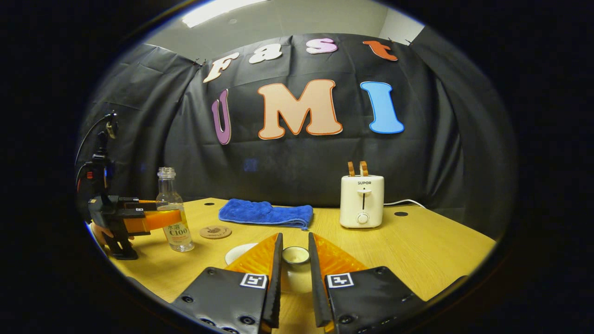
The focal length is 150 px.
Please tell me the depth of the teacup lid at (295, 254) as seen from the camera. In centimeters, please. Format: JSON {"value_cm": 11.4}
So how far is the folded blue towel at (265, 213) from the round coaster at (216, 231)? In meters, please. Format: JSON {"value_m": 0.190}
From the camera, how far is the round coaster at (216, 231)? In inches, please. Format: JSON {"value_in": 13.2}
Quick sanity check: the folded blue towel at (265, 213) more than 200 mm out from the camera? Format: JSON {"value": true}
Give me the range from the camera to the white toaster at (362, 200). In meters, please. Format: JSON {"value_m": 0.376}
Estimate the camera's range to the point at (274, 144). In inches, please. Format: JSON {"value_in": 26.7}
